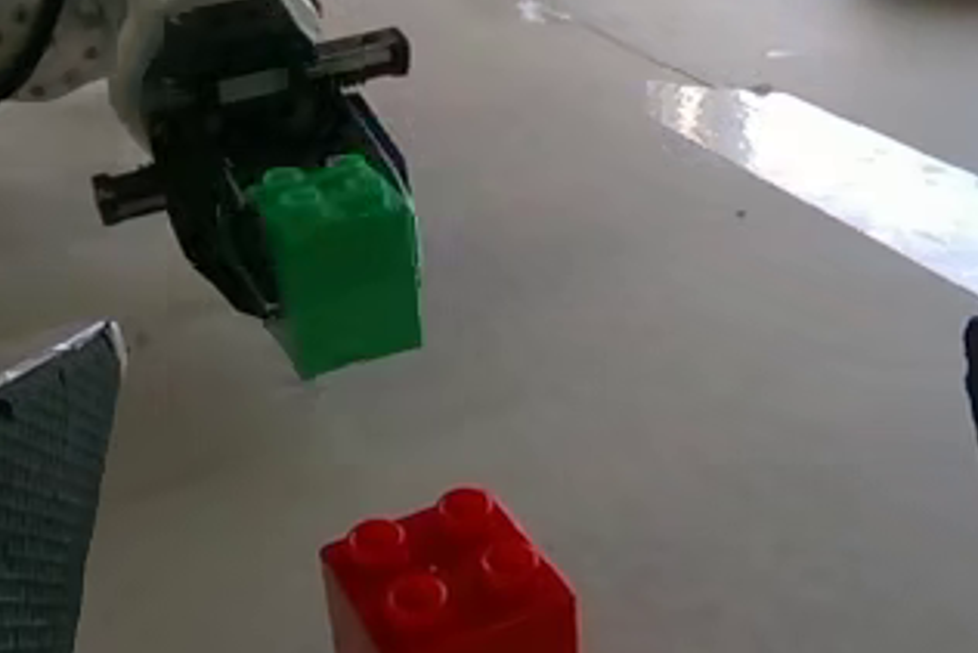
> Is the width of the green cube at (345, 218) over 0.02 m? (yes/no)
yes
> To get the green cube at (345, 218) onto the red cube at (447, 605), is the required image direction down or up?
down
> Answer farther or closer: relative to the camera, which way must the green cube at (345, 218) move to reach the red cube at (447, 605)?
closer
